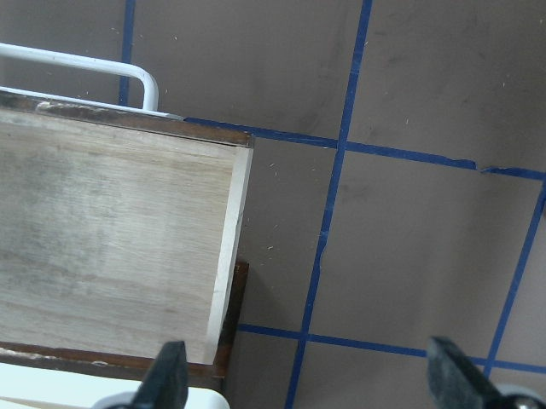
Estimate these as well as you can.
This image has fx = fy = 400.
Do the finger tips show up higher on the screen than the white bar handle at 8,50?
No.
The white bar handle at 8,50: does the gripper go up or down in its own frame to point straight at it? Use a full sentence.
For pointing at the white bar handle at 8,50, the required vertical shift in gripper coordinates is up.
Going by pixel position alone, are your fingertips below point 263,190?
Yes.
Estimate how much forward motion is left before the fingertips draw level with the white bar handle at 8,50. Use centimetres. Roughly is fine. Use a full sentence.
The forward offset of the white bar handle at 8,50 from the gripper's fingertips along the approach axis is 14 cm.
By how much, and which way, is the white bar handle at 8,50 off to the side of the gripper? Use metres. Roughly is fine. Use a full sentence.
Centering the tool tip on the white bar handle at 8,50 calls for a sideways translation of 0.20 m left.
